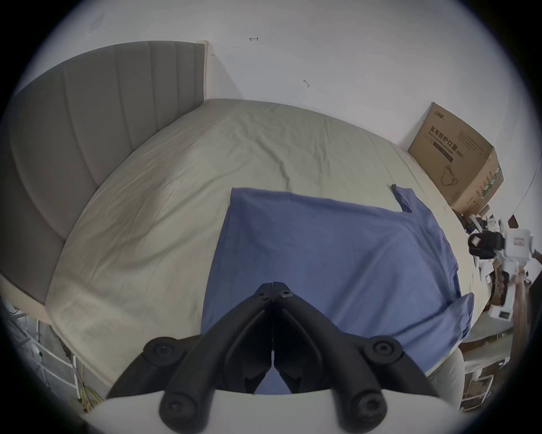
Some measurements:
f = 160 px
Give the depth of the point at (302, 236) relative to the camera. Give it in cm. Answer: Around 24.7 cm.
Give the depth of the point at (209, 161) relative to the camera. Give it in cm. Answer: Around 33.2 cm.
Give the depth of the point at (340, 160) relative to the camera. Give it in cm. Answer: Around 43.8 cm.
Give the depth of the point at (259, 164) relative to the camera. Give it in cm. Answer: Around 35.1 cm.
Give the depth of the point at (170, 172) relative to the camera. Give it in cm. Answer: Around 29.4 cm.
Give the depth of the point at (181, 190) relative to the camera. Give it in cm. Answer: Around 26.9 cm.
